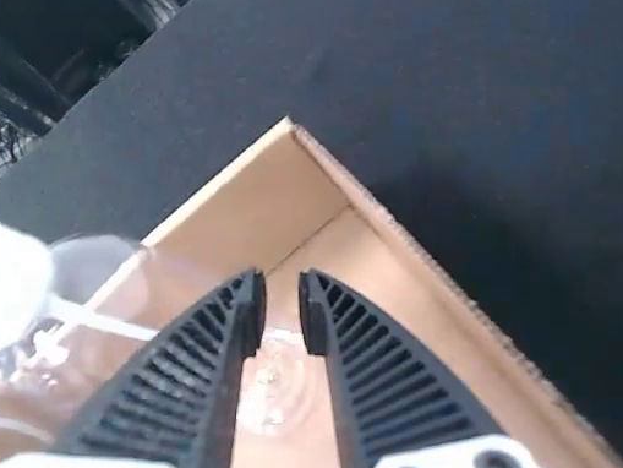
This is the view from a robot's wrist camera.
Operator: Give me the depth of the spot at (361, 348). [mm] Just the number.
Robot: 106
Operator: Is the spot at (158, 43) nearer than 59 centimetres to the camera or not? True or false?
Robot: True.
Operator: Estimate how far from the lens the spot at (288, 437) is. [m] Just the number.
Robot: 0.183
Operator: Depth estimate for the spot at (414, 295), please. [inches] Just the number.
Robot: 7.0
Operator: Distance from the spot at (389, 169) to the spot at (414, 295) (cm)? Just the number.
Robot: 4.8
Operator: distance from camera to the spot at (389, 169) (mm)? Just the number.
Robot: 197
